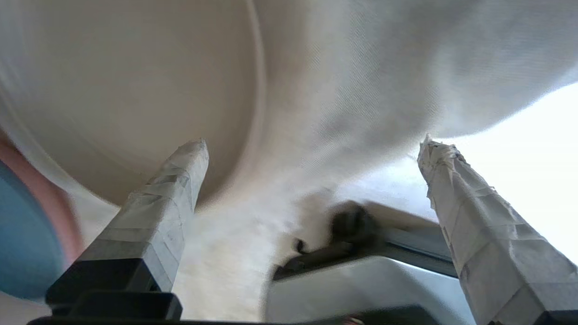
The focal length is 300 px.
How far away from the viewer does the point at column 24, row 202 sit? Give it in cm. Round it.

Its depth is about 25 cm.

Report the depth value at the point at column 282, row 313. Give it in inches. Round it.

About 22 in.

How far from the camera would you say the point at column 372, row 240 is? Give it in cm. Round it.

Approximately 47 cm.

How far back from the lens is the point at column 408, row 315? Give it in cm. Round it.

44 cm or so.

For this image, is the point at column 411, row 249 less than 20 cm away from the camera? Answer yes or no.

No.

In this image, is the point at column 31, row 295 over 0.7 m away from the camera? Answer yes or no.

No.

